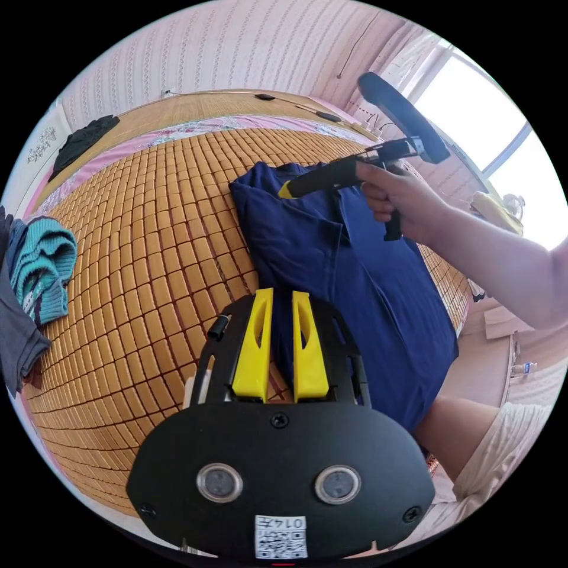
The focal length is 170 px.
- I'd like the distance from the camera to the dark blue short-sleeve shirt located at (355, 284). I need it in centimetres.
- About 32.6 centimetres.
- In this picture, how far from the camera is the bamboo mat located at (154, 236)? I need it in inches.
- It's about 9.9 inches away.
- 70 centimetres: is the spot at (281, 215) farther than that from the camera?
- nope
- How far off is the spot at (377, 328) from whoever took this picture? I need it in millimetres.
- 308 millimetres from the camera.
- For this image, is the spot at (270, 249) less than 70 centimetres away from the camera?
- yep
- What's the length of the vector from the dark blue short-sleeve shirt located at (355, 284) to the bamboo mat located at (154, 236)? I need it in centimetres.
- 41.6 centimetres or so.
